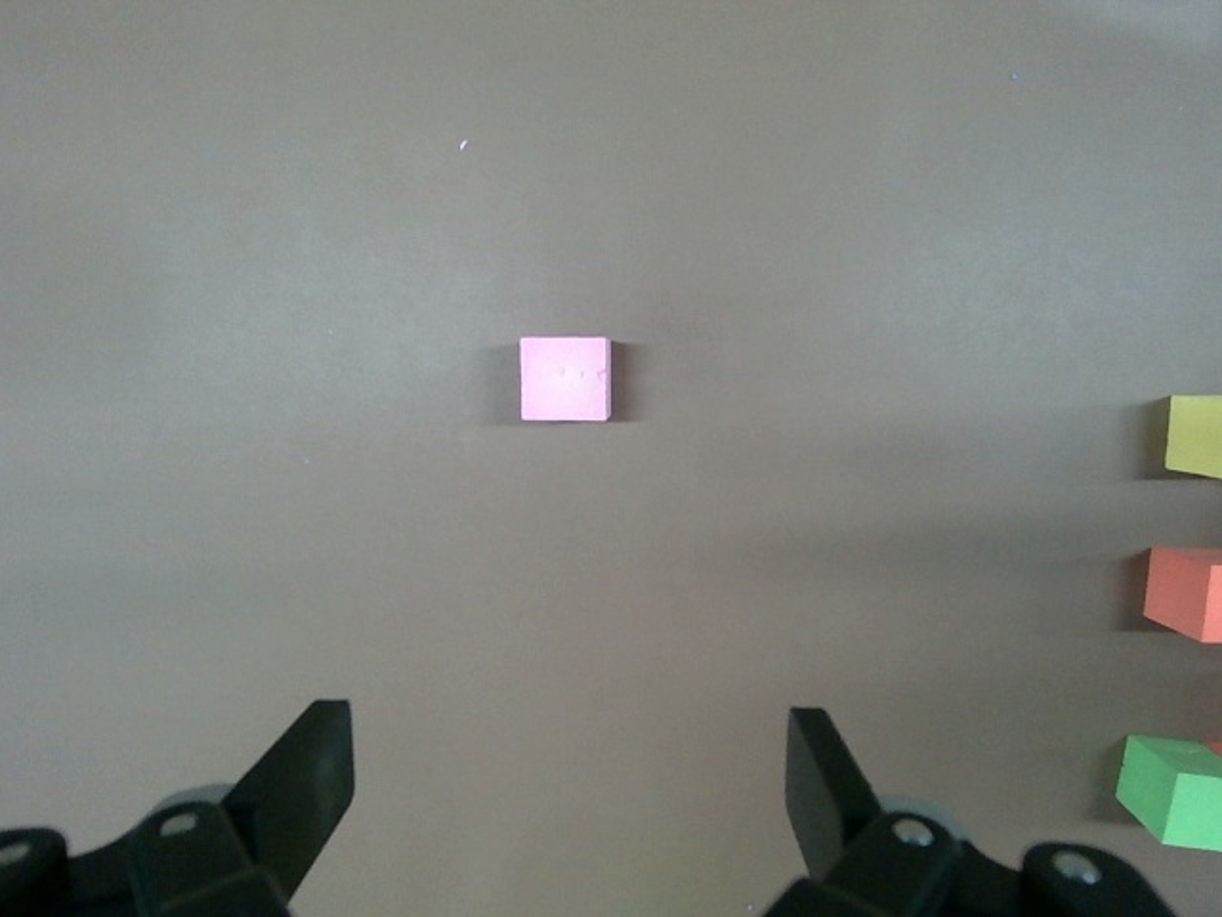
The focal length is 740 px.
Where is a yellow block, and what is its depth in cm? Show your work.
Location: (1194, 430)
Edge pixels: (1193, 396), (1193, 472)
Apparent size = 472 - 396 = 76 px
Real size ~ 5.9 cm
Distance = focal length * real size / apparent size = 740 * 5.9 / 76 = 57.4 cm
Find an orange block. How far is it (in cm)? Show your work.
Location: (1186, 574)
Edge pixels: (1182, 549), (1182, 633)
Apparent size = 633 - 549 = 84 px
Real size ~ 6.5 cm
Distance = focal length * real size / apparent size = 740 * 6.5 / 84 = 57.3 cm
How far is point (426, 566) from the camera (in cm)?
61.7
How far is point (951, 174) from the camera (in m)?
0.569
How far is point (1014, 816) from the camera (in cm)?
63.3
